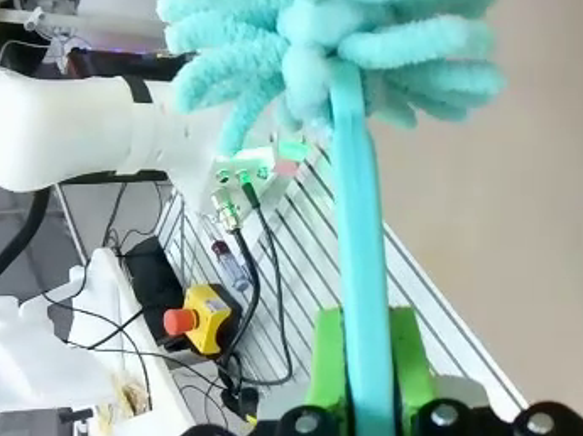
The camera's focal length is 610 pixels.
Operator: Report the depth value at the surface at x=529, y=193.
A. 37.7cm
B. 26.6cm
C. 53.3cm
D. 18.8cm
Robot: A
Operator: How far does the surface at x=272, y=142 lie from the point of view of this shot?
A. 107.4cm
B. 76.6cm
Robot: B
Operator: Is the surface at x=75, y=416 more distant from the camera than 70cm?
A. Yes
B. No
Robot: A
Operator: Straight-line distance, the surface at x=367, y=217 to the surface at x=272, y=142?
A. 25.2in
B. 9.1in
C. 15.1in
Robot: A
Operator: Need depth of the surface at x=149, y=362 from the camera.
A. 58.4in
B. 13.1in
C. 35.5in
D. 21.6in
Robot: C
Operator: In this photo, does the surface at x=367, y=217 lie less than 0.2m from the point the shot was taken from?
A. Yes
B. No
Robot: A
